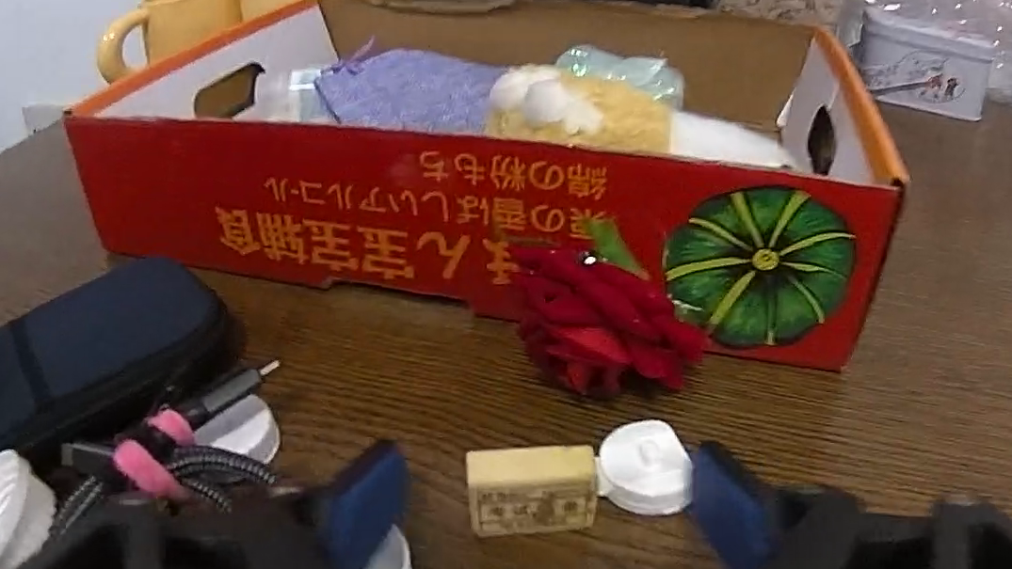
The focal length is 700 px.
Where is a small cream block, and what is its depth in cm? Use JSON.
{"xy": [524, 487], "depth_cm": 16.1}
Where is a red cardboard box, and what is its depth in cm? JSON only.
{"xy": [770, 258], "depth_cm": 20.3}
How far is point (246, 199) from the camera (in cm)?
24.1
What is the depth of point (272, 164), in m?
0.228
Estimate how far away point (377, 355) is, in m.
0.230
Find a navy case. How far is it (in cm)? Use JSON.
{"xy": [85, 364], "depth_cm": 17.9}
